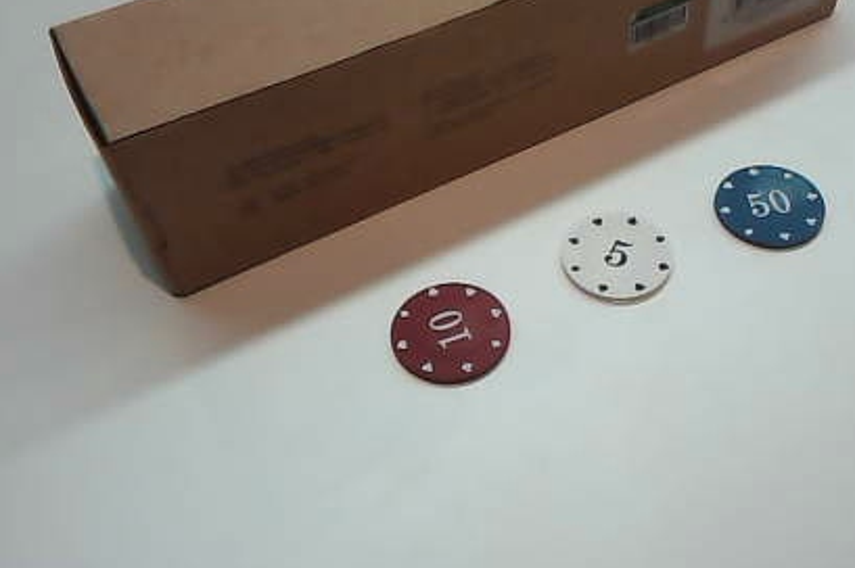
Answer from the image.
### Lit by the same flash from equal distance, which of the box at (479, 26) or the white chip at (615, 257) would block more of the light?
The box

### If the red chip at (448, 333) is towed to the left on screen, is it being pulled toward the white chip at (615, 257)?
No

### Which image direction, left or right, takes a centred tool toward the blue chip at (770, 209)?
Right

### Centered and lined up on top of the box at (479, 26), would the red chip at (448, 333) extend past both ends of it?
No

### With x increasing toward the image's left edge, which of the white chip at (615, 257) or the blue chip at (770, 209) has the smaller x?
The blue chip

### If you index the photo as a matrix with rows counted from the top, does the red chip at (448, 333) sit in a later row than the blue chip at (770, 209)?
Yes

